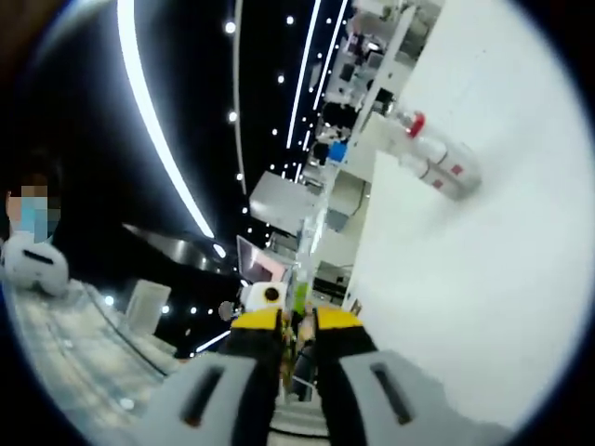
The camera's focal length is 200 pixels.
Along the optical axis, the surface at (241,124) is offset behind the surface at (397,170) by 2.90 metres.
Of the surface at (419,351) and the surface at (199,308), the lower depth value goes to the surface at (419,351).
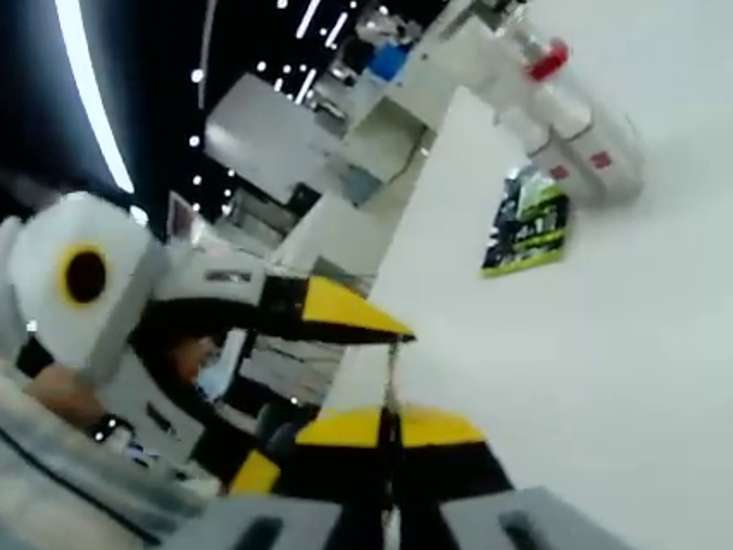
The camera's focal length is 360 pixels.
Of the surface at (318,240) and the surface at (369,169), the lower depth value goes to the surface at (318,240).
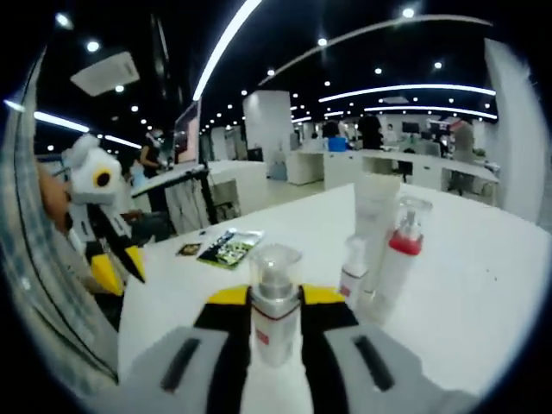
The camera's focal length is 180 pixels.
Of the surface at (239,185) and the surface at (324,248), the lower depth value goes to the surface at (324,248).
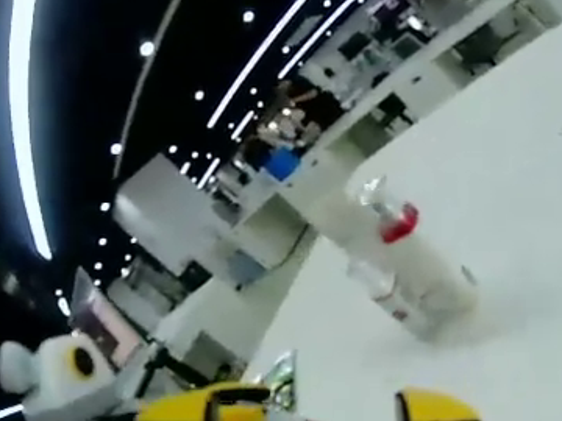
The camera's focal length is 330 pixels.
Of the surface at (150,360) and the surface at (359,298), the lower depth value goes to the surface at (359,298).
